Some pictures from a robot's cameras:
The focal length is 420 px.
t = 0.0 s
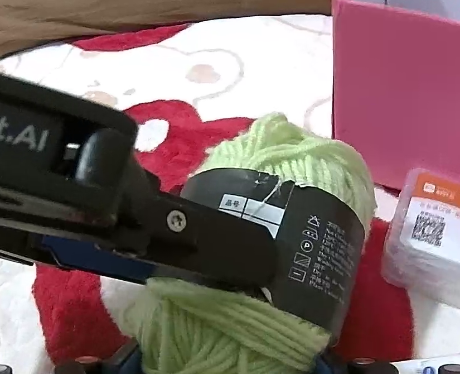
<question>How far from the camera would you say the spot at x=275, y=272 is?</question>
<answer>11.2 cm</answer>
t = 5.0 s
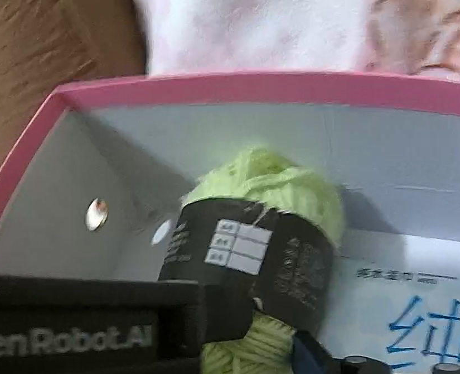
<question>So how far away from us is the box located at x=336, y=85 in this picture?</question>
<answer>14.9 cm</answer>
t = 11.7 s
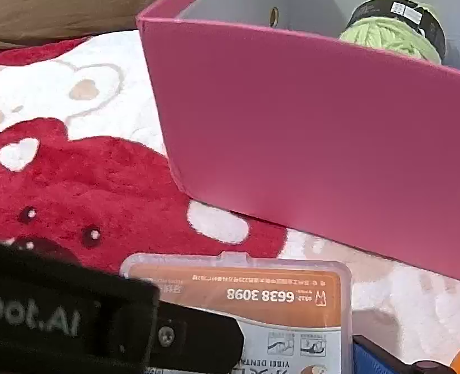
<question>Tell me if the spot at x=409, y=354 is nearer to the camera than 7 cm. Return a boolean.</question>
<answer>False</answer>
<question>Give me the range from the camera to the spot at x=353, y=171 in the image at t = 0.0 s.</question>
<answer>13.7 cm</answer>
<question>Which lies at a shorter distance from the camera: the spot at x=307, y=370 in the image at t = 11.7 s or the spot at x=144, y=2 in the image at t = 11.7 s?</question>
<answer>The spot at x=307, y=370 in the image at t = 11.7 s</answer>
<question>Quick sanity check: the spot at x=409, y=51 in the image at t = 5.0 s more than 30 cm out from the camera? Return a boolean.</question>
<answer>False</answer>
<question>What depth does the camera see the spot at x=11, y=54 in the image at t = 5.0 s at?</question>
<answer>23.5 cm</answer>
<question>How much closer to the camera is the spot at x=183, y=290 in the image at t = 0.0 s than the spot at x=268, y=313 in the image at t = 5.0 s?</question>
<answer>3.6 cm</answer>
